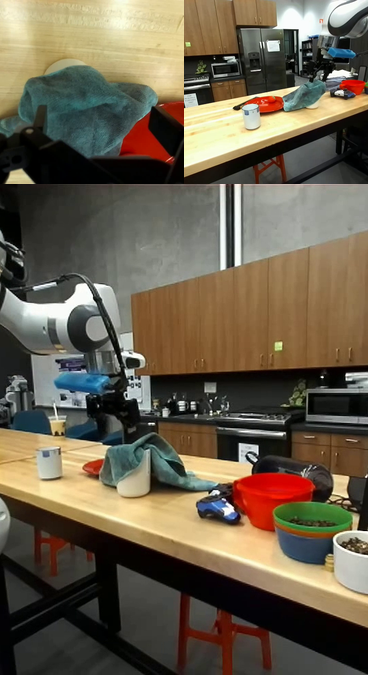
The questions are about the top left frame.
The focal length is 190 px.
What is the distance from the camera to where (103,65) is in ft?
1.040

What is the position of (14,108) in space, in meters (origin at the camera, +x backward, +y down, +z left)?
(-0.318, 0.029, 0.138)

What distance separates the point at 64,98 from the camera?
18.1cm

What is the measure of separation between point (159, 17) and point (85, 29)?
112 mm

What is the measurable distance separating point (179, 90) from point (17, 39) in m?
0.309

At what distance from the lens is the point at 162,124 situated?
0.148 m

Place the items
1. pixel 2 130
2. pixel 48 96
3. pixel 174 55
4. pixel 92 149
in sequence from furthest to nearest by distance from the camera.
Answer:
pixel 174 55
pixel 2 130
pixel 92 149
pixel 48 96

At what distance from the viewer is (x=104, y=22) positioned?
27.9 cm

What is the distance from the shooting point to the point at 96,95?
0.193 metres

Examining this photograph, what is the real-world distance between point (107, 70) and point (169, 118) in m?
0.192

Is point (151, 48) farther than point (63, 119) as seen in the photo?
Yes

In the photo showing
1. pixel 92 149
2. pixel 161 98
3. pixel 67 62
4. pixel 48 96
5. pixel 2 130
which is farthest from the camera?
pixel 161 98

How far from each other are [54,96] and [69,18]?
0.450 ft

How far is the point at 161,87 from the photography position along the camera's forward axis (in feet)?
1.225

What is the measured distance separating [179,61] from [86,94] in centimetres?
22.8

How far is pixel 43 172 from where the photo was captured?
0.304ft

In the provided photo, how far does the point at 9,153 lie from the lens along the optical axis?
10.2 cm

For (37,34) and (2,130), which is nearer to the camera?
(37,34)

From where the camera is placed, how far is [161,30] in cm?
30.8

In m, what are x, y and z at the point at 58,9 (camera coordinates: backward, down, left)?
(-0.251, -0.113, 0.046)

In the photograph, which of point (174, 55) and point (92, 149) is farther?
point (174, 55)

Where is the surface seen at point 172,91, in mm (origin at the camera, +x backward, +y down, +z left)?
(-385, -1, -152)

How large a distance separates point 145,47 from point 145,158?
0.818 feet
